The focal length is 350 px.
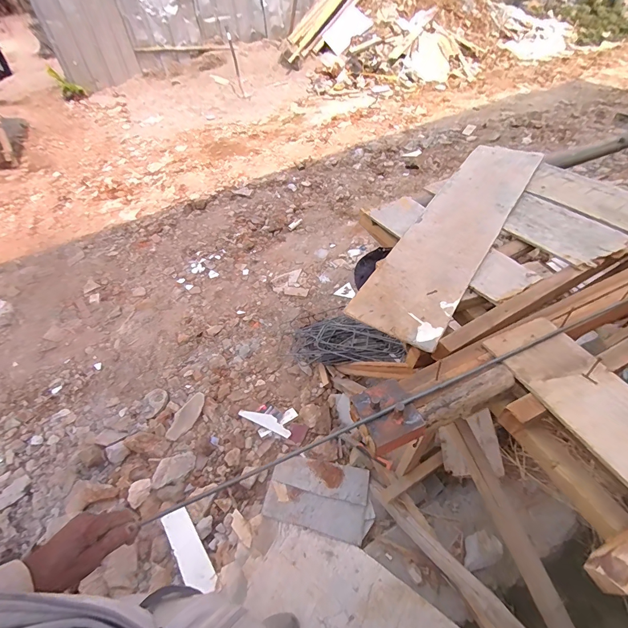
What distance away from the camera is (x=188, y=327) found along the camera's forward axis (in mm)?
2050

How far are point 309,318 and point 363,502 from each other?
0.977 metres

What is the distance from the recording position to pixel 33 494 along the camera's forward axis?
4.731 feet

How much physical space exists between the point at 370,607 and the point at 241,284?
1.779 metres

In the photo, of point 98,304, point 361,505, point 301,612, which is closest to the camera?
point 301,612

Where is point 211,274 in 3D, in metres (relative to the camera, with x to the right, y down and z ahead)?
(-0.707, -0.270, 2.423)

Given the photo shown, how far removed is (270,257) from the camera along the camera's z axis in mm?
2534

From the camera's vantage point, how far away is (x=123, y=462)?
1.525 meters

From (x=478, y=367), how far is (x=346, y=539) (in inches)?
39.39

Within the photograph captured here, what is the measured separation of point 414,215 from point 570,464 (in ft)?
2.292

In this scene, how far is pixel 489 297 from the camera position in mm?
761

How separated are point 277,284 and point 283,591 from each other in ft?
5.266

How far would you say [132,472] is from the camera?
1.483 meters

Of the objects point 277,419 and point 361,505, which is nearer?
point 361,505

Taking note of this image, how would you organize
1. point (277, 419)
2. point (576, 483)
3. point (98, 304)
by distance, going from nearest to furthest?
point (576, 483)
point (277, 419)
point (98, 304)

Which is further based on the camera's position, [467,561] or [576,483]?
[467,561]

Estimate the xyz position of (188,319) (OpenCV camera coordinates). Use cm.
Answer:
(-74.4, 3.6, 208.7)

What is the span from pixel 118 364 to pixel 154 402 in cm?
38.8

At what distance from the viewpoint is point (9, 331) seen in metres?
2.002

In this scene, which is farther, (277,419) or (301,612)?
(277,419)

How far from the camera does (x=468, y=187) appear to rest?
41.54 inches

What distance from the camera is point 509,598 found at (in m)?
1.209

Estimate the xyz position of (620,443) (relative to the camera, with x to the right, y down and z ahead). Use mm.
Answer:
(460, 194, 526)
